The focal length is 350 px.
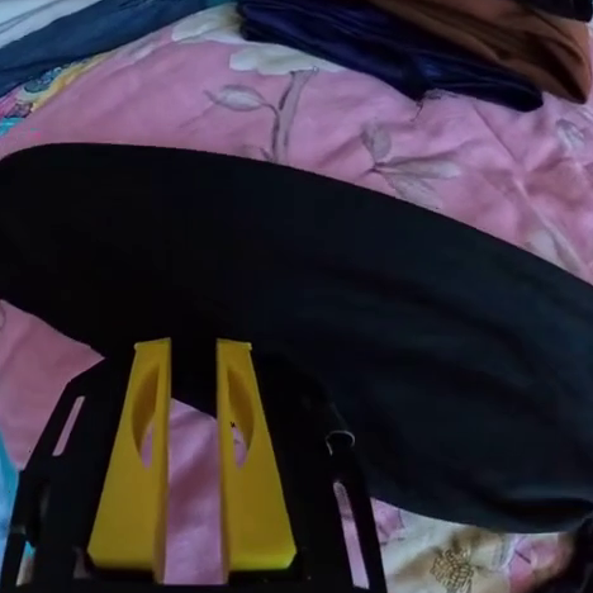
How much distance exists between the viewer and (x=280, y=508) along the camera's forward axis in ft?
0.21

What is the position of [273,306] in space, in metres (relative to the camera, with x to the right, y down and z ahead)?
(-0.010, 0.004, 0.160)

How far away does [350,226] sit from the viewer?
175 millimetres

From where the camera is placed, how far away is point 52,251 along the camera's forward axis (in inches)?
6.82

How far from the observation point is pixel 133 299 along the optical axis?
0.17 metres

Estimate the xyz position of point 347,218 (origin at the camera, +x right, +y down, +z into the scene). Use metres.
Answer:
(0.026, -0.038, 0.176)

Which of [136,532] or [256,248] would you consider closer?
[136,532]

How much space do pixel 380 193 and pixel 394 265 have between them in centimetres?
4.0

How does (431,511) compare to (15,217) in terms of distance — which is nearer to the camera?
(431,511)

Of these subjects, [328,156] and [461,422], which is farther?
[328,156]

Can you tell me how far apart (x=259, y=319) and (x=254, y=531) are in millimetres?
106

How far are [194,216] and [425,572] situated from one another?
0.20 meters

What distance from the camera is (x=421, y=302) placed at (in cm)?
16.4

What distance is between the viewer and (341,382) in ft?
0.50

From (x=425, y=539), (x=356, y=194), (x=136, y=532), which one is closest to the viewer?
(x=136, y=532)

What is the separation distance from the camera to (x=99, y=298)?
0.544 ft

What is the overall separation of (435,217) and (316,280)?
73mm

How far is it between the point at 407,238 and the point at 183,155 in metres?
0.13

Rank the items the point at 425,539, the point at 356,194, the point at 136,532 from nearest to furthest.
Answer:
the point at 136,532, the point at 425,539, the point at 356,194

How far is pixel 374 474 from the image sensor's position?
0.14 m

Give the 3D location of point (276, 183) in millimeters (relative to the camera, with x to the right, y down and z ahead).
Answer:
(-8, -59, 183)

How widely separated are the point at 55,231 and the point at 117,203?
44 mm

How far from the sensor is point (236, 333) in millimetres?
159
